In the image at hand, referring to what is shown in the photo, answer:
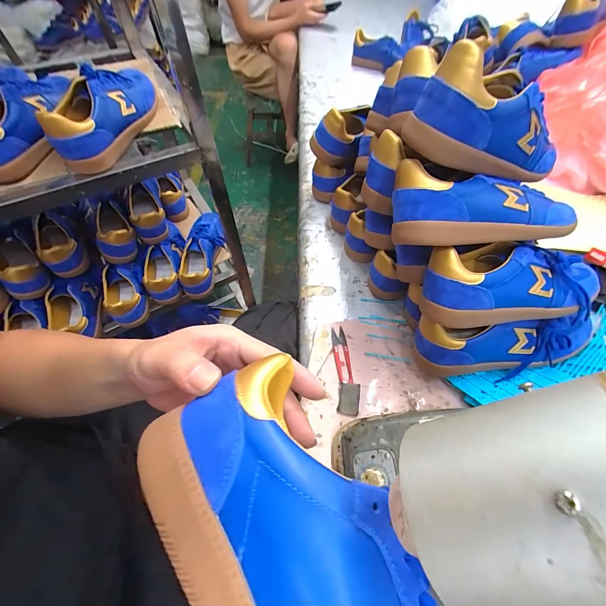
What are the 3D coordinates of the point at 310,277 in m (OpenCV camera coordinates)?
(0.015, -0.048, 0.575)

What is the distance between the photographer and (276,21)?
1402 millimetres

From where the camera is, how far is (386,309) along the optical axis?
0.531m

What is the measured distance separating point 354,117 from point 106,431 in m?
0.665

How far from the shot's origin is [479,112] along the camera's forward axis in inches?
10.74

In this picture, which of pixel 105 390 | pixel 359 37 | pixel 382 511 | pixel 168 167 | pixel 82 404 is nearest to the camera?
pixel 382 511

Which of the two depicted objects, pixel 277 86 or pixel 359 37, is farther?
pixel 277 86

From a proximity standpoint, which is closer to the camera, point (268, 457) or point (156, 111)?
point (268, 457)

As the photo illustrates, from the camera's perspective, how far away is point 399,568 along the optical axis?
131 millimetres

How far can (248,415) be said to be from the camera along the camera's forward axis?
0.520ft

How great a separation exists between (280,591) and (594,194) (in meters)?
0.917

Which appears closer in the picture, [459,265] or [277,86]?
[459,265]

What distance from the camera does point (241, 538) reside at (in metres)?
0.138

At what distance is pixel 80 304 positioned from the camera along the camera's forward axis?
0.730 m

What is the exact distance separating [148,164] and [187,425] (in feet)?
1.643

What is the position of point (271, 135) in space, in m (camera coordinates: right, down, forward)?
(-0.209, -1.161, 2.112)

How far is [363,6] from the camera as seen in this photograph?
132.2 centimetres

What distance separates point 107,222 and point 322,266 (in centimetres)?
54.7

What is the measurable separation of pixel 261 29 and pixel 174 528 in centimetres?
193.4

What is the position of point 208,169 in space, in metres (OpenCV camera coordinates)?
(-0.178, -0.255, 0.594)

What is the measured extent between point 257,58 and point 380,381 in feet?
5.658

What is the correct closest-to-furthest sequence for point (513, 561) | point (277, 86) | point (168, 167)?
1. point (513, 561)
2. point (168, 167)
3. point (277, 86)

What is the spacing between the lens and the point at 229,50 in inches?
61.21
